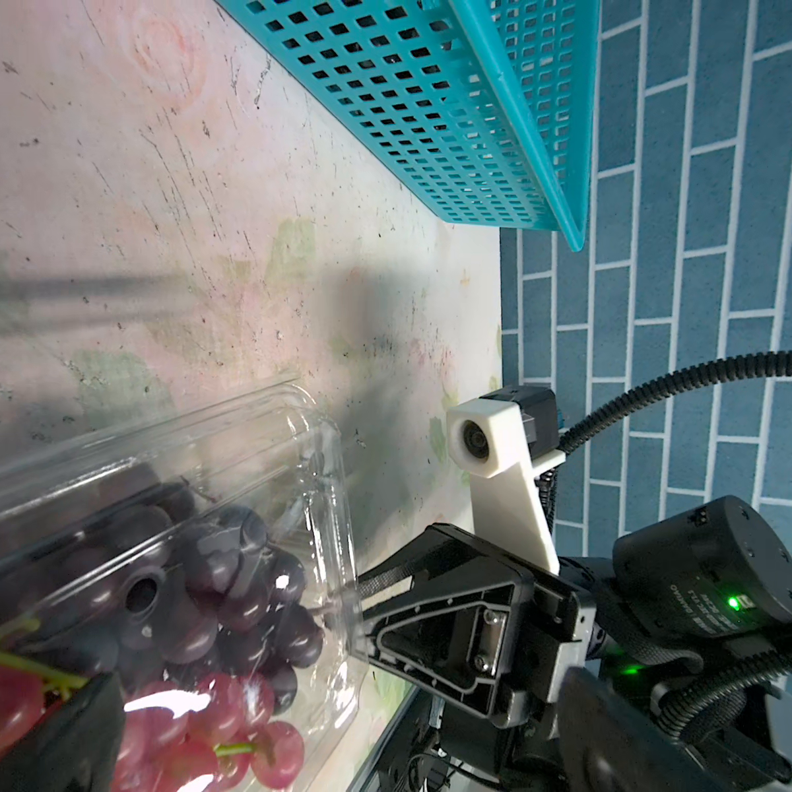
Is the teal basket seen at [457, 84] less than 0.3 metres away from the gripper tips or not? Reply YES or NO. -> YES
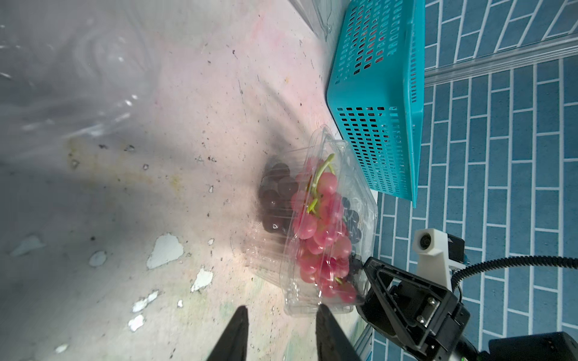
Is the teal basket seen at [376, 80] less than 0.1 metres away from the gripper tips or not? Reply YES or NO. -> NO
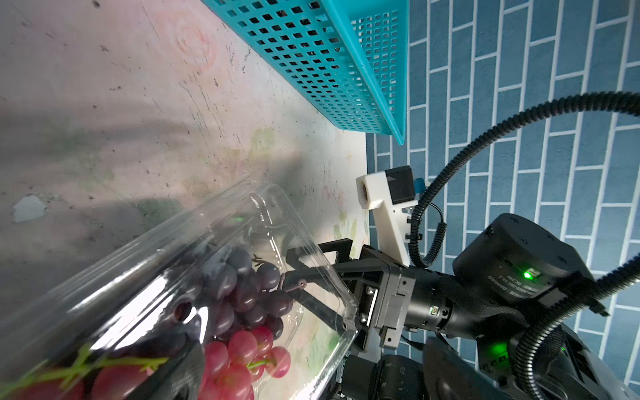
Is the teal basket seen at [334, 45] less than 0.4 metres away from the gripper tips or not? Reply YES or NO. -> YES
